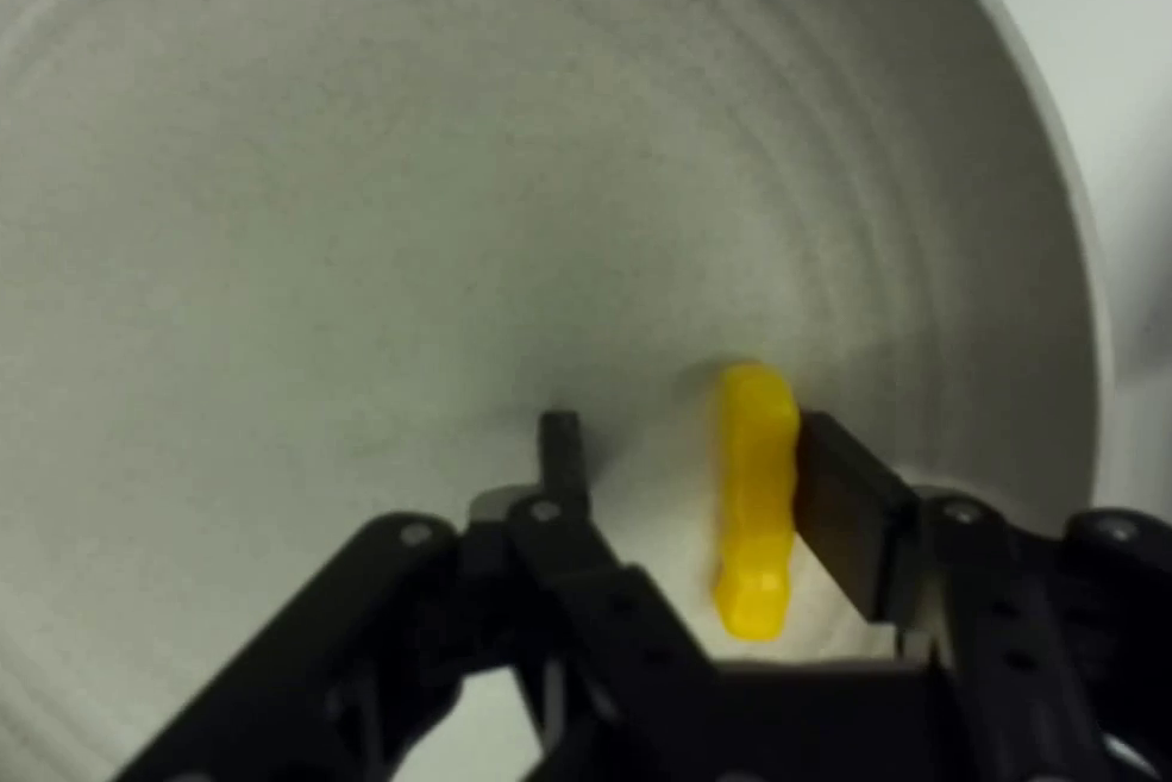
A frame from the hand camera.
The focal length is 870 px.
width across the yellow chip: 14mm
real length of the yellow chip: 55mm
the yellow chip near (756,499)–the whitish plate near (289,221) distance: 104mm
